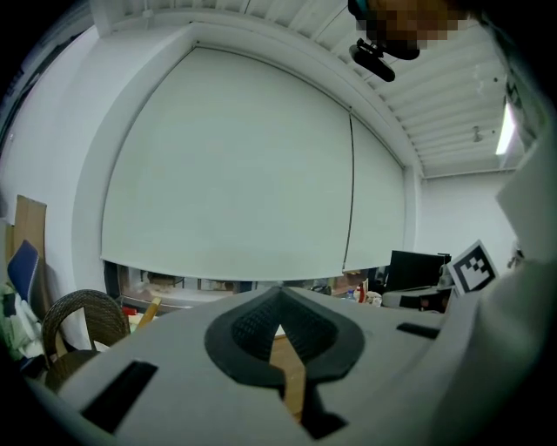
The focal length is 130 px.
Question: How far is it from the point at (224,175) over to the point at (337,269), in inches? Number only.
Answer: 43.7

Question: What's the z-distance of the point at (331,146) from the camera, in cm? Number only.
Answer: 101.6

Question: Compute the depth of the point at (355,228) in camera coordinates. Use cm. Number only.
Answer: 115.7

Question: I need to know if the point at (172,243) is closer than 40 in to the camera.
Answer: yes

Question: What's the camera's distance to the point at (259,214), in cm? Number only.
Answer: 76.3

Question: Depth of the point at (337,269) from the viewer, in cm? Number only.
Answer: 104.7

